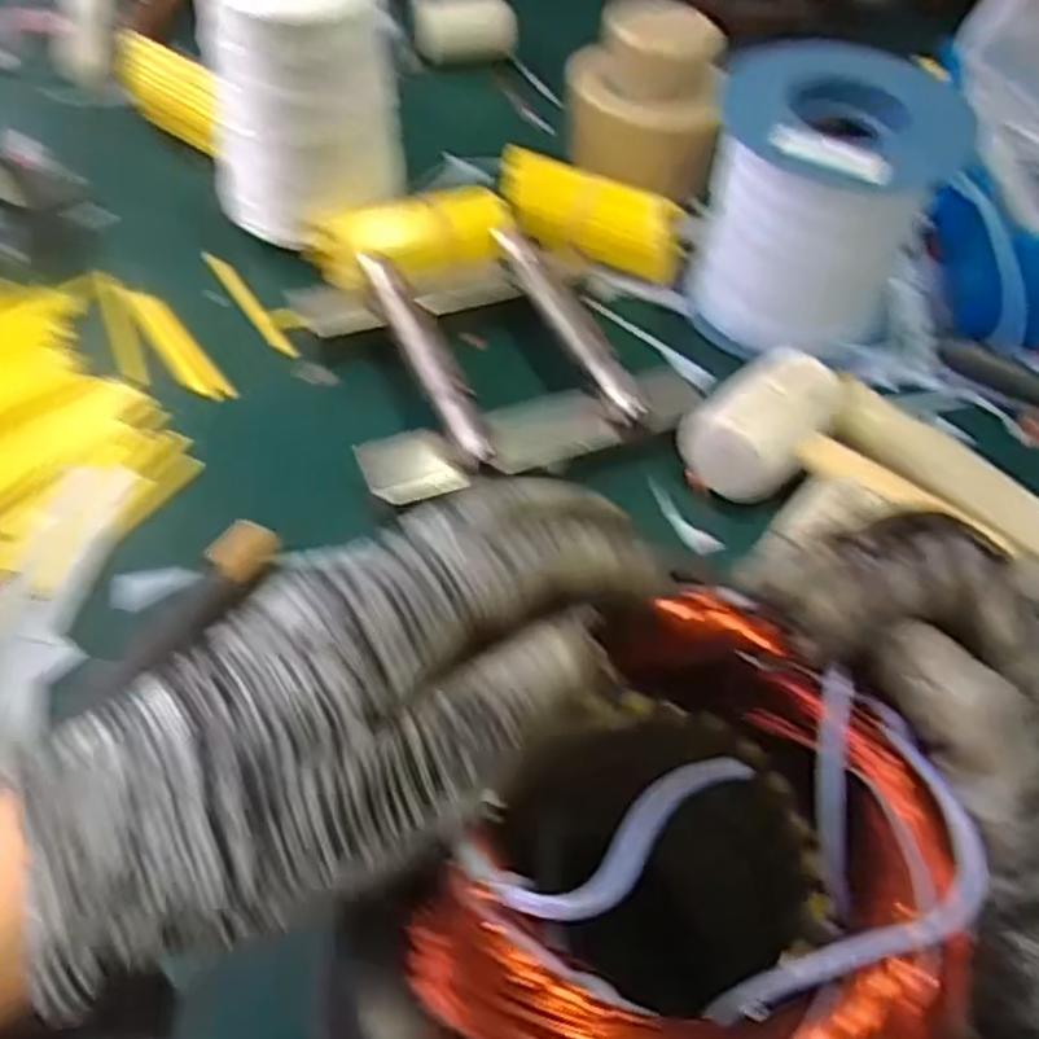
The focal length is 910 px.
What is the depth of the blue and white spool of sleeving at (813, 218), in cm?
58.9
